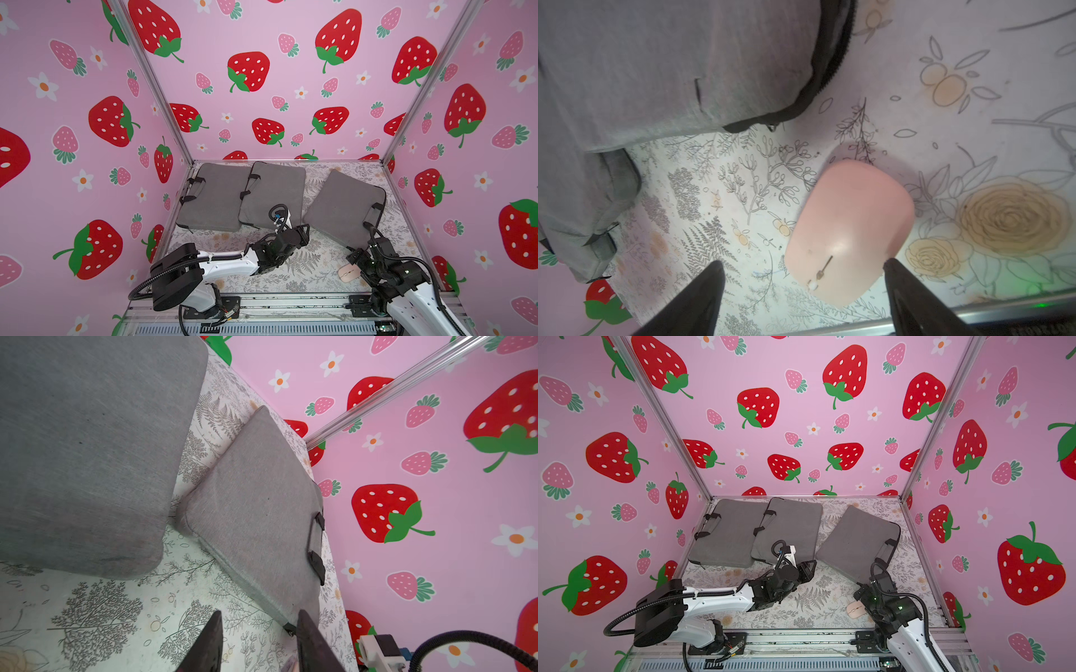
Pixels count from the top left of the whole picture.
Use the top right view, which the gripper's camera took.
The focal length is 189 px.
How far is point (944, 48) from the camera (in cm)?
8.2
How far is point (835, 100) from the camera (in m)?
0.109
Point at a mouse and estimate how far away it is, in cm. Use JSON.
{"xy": [849, 232], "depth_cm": 10.8}
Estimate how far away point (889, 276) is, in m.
0.092
